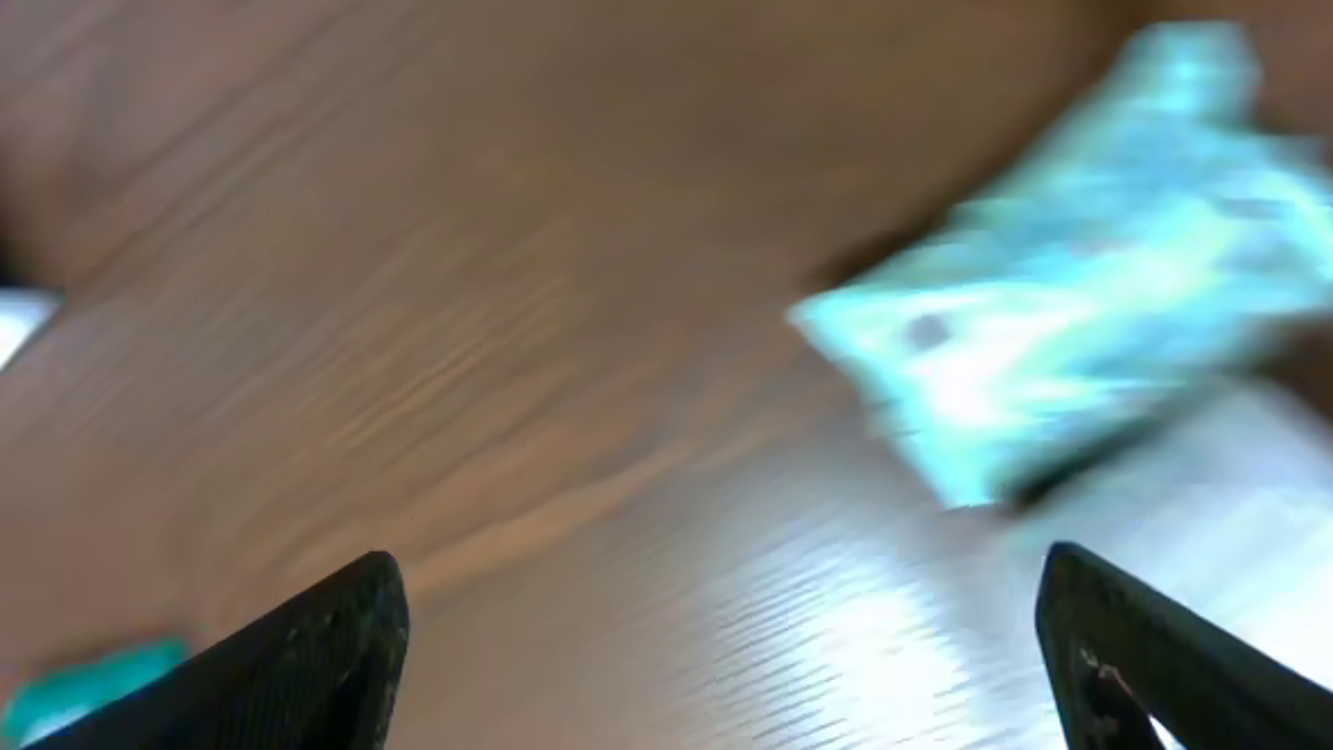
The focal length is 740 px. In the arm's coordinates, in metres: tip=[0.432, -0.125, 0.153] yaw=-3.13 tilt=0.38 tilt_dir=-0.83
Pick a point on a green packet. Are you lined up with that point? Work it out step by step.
Green packet: pixel (1171, 238)
Where the gripper would land: (836, 380)
Gap right in the picture: about 0.090 m
Gap up in the picture: about 0.048 m
Picture right, in the arm's axes = (cos(yaw), sin(yaw)) = (cos(-3.13), sin(-3.13)) = (-1.000, -0.012)
Picture up, in the arm's axes = (-sin(yaw), cos(yaw)) = (0.012, -1.000)
Move = gap right * picture right + gap up * picture up = 0.090 * (-1.000, -0.012) + 0.048 * (0.012, -1.000) = (-0.089, -0.049) m
Target = tip + move = (0.432, -0.125) + (-0.089, -0.049) = (0.343, -0.174) m
Length of the move = sqrt((-0.089)^2 + (-0.049)^2) = 0.102 m
Lined up (within 0.02 m)? 0.102 >= 0.02, so no
